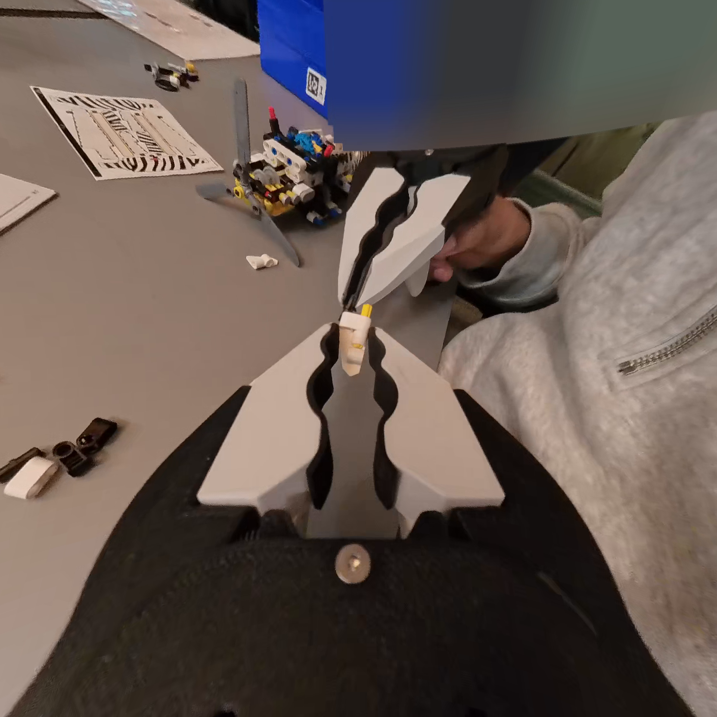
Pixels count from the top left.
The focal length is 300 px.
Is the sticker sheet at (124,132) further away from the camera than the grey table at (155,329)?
Yes
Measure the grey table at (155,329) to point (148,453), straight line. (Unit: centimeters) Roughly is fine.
8 cm
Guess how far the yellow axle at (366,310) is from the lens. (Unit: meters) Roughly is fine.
0.15 m
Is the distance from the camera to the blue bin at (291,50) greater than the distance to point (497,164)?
Yes
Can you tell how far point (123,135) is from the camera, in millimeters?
280 mm
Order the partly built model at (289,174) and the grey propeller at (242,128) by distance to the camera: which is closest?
The grey propeller
